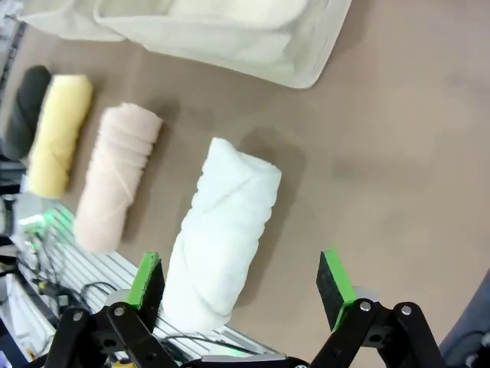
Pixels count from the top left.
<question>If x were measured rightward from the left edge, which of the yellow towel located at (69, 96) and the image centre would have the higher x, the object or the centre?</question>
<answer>The centre</answer>
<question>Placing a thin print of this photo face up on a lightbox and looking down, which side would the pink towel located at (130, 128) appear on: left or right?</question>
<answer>Left</answer>
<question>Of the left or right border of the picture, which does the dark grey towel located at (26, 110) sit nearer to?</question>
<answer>Left</answer>
